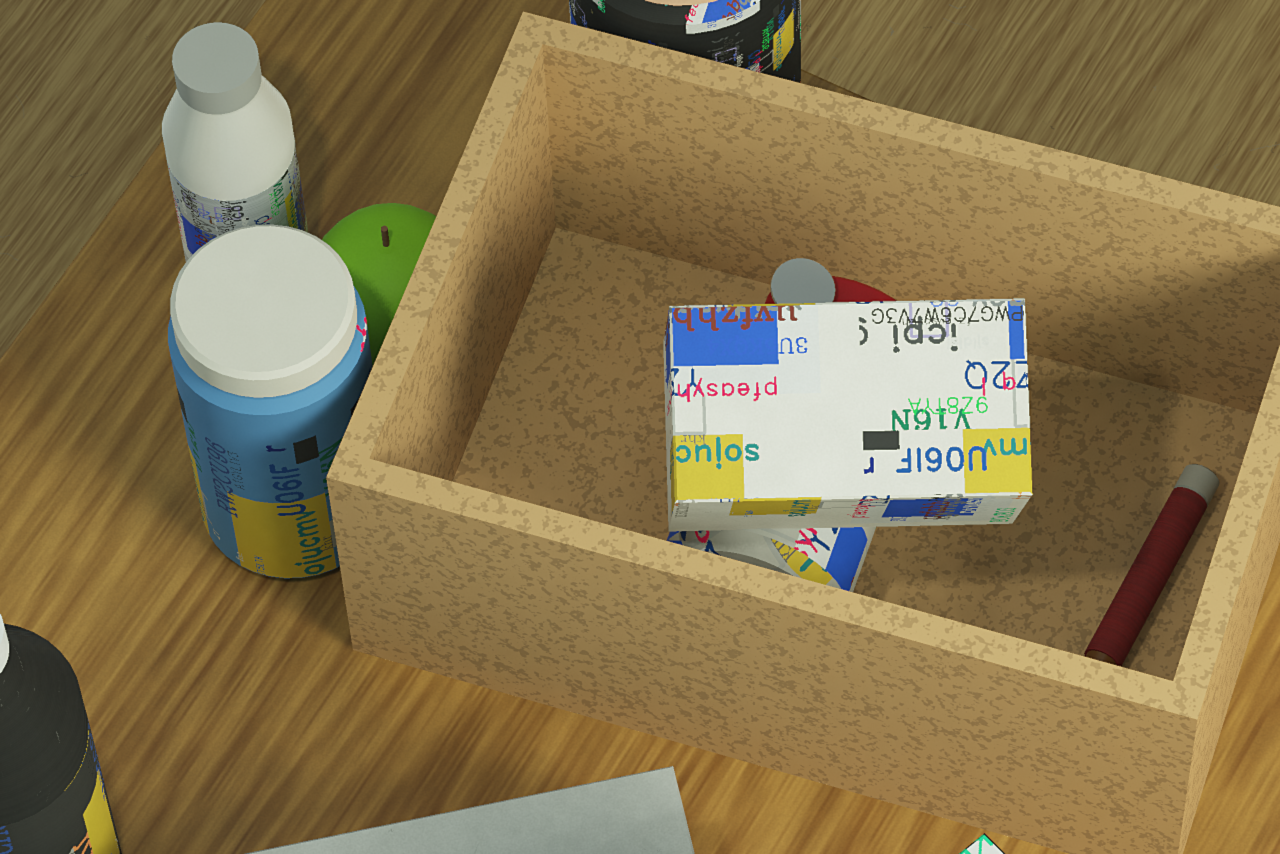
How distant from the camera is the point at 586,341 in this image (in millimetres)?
1861

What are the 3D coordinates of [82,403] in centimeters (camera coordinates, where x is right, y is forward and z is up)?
(-20.3, 185.7, 0.9)

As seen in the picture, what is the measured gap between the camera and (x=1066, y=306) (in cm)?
181.9

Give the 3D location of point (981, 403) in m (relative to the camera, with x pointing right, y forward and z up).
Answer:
(0.113, 1.682, 0.008)

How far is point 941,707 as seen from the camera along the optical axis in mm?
1693

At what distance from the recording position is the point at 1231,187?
2.828m

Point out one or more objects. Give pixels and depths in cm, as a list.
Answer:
- bottle [228, 140]: 178.2 cm
- marker [1153, 565]: 179.1 cm

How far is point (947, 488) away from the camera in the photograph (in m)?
1.677

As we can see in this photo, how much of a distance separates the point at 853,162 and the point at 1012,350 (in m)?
0.131

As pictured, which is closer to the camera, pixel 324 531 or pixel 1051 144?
pixel 324 531

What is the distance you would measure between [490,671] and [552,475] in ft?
0.290

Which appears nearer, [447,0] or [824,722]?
[824,722]

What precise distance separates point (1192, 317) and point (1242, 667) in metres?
0.125

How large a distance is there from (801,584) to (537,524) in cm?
9.0

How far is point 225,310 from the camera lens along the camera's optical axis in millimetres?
1712

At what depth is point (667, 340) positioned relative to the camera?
1711 mm

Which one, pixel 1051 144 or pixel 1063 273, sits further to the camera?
pixel 1051 144

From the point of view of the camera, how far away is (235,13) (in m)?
2.907
